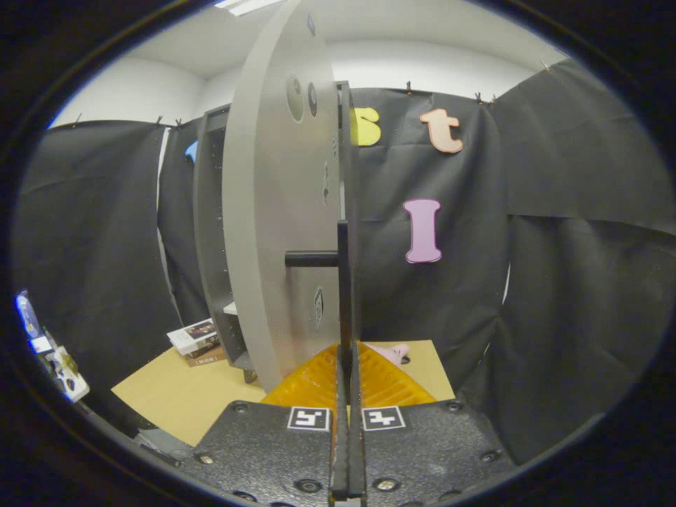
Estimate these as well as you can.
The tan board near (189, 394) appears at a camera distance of 19.5 in.
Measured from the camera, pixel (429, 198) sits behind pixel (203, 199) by 17.1 in.
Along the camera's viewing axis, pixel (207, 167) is 19.3 in out.
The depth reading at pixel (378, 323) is 41.8 in.
